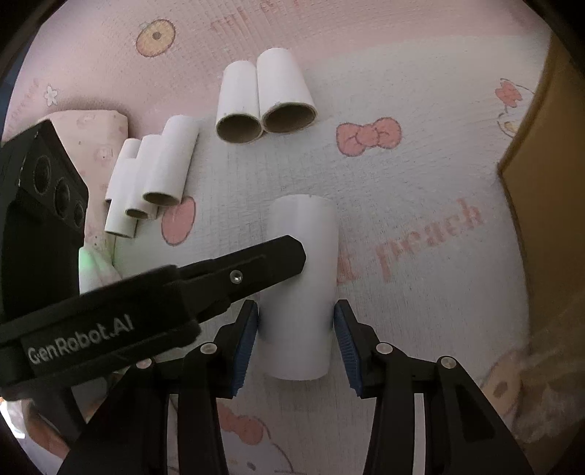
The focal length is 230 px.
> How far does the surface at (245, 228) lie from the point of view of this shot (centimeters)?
Looks like 17 cm.
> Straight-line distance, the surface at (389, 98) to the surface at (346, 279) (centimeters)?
I'd say 15 cm.
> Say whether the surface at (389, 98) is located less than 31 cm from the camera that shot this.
Yes
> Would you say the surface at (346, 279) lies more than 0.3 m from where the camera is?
No
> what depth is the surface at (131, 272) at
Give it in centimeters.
Its depth is about 21 cm.
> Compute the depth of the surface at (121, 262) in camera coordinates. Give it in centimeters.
22 cm.
